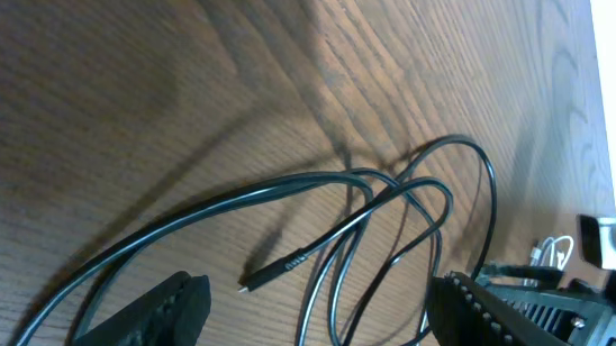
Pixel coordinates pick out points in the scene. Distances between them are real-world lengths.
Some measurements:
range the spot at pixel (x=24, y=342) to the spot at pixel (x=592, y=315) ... 322 millimeters
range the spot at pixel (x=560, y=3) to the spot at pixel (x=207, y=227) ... 408 millimeters
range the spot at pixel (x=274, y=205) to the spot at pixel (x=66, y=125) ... 92 millimeters
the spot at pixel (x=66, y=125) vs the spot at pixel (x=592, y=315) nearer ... the spot at pixel (x=66, y=125)
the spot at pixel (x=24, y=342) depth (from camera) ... 125 millimeters
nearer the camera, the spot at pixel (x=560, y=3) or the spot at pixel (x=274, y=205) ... the spot at pixel (x=274, y=205)
